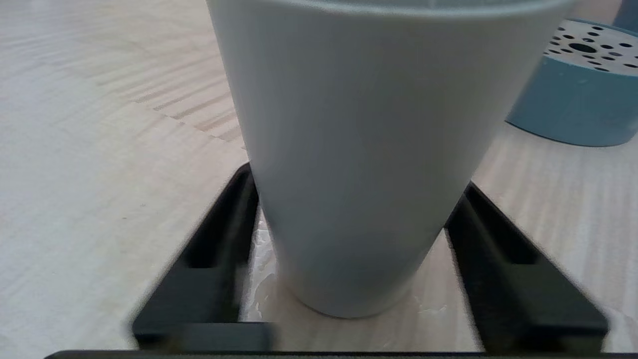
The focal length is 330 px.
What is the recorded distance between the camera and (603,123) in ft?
0.717

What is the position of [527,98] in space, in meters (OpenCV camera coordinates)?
(0.146, -0.059, 0.223)

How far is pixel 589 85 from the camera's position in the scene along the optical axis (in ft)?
0.671

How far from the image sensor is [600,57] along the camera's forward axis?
21.5 cm

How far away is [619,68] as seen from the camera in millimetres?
203

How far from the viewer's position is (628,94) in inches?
8.01

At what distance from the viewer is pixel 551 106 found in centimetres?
21.9

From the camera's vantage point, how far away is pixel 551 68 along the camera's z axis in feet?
0.679

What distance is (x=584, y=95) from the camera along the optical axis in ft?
0.686

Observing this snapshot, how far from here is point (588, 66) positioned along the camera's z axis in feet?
0.663
